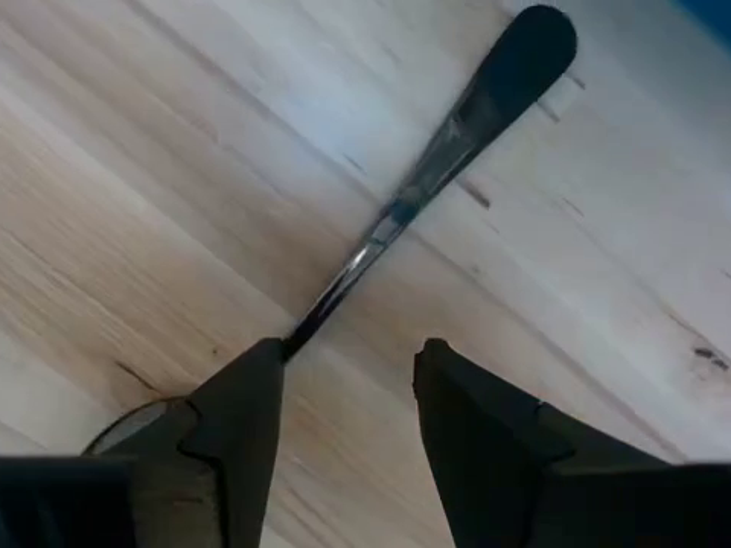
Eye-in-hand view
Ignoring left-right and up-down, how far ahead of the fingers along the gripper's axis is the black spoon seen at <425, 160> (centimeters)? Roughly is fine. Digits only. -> 2
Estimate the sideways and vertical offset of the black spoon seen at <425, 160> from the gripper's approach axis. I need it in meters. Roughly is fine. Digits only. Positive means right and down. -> (+0.02, -0.04)
